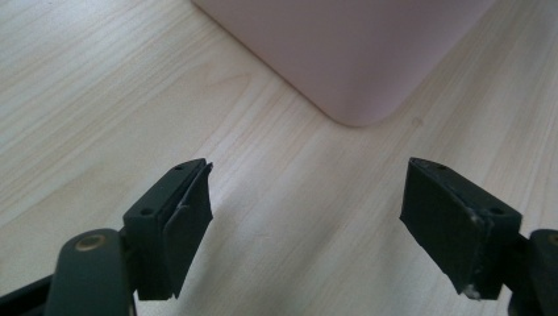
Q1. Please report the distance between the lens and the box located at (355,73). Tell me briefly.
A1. Roughly 4.4 in from the viewpoint.

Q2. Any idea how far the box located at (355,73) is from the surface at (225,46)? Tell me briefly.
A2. Approximately 3.2 in.

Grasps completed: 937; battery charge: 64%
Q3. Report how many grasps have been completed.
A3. 937 grasps have been completed.

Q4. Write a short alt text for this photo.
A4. Open gripper over a wooden surface near a pink object

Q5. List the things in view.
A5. In view are two black gripper jaws, a smooth pale pink object with a rounded corner, and a light wood-grain surface.

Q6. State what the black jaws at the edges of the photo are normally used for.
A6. They are normally used for gripping and holding objects.

